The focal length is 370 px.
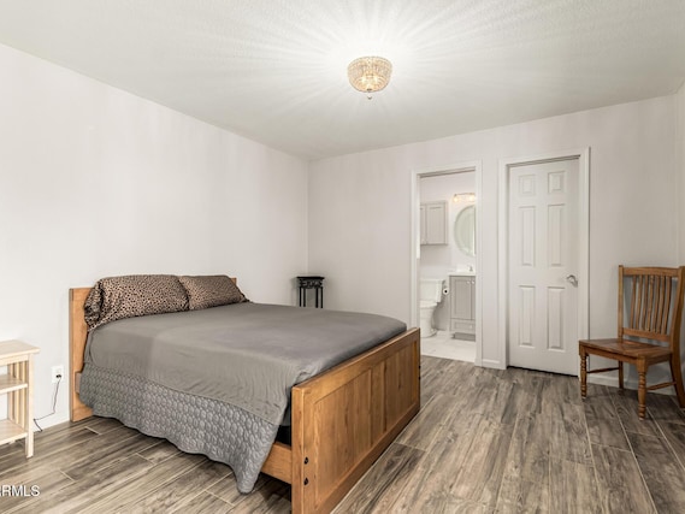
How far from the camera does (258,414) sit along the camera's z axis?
1.67 m

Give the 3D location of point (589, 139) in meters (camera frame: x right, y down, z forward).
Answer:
(2.20, -1.05, 3.35)

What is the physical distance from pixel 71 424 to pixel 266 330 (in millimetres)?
1568

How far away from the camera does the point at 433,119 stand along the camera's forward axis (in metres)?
3.53

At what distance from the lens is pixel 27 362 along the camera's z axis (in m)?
2.10

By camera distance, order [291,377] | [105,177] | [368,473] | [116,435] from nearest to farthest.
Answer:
[291,377] < [368,473] < [116,435] < [105,177]

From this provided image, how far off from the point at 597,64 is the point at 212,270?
3527 mm

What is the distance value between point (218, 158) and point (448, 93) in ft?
7.41

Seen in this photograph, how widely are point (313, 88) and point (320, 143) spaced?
1408mm

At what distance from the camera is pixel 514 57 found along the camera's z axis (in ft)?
7.95

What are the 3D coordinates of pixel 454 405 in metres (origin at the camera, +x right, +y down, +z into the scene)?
(0.85, 1.13, 2.85)

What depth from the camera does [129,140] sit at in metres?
2.97

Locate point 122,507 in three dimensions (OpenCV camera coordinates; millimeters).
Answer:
(-990, 1125, 1663)

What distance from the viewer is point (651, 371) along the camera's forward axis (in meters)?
3.08

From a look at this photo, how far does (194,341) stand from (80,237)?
1382 millimetres

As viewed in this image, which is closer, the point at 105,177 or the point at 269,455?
the point at 269,455

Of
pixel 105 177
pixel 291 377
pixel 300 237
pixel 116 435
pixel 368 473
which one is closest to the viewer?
pixel 291 377

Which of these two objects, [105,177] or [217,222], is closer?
[105,177]

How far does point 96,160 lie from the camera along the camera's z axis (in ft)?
9.05

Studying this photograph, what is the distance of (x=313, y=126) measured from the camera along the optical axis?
3.72 meters

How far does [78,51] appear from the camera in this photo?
237 cm

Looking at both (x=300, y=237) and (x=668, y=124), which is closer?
(x=668, y=124)

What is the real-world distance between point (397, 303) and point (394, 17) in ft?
9.80
